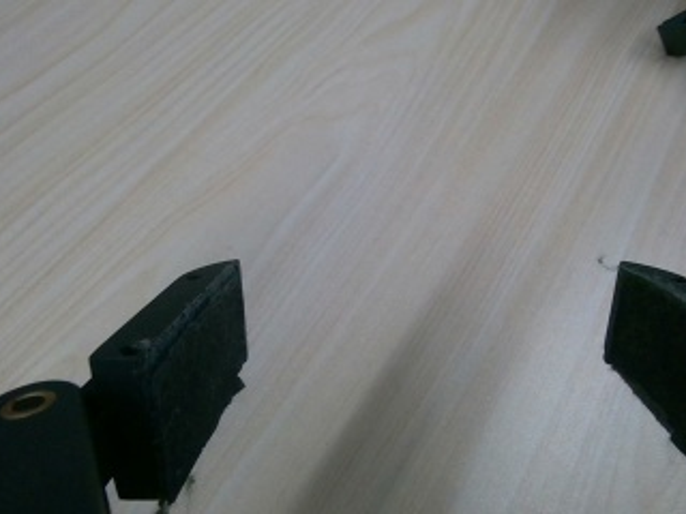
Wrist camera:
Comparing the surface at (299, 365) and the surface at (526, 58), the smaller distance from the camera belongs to the surface at (299, 365).
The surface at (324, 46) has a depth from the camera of 230 millimeters.
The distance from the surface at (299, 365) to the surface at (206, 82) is 139 millimeters.
